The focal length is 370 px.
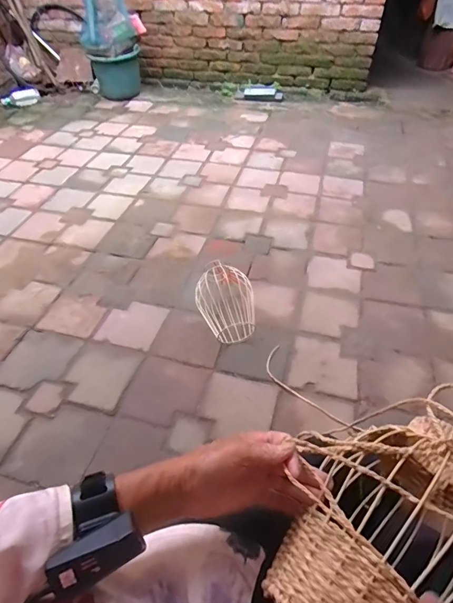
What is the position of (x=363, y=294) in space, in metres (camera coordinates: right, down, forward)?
(0.489, -0.023, 1.334)

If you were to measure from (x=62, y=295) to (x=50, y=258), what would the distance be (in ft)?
0.73

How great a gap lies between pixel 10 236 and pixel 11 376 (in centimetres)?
74.0

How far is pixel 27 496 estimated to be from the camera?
1.057 feet

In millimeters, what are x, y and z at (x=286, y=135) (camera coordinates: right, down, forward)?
(367, -1012, 2278)

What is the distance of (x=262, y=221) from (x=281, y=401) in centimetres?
89.0

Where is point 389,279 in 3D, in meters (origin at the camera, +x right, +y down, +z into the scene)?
(0.601, -0.083, 1.383)

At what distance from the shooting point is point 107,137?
2.24m

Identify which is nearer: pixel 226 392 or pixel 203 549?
pixel 203 549

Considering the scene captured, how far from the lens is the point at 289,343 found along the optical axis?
113.8 cm

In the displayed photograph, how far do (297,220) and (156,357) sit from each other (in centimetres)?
88.2

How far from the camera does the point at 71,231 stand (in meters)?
1.66

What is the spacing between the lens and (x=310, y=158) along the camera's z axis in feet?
6.78

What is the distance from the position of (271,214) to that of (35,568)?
1.54m

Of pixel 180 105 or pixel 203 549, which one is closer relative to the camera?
pixel 203 549

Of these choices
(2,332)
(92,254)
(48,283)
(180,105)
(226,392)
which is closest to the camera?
(226,392)

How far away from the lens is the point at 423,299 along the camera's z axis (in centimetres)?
131.4

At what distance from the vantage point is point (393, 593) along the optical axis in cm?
29.9

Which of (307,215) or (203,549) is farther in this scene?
(307,215)

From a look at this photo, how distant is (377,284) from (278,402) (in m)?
0.65

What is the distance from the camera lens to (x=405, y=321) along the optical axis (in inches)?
48.68

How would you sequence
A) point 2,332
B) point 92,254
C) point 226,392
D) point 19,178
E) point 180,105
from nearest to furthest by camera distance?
point 226,392, point 2,332, point 92,254, point 19,178, point 180,105

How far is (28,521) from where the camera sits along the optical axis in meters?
0.30
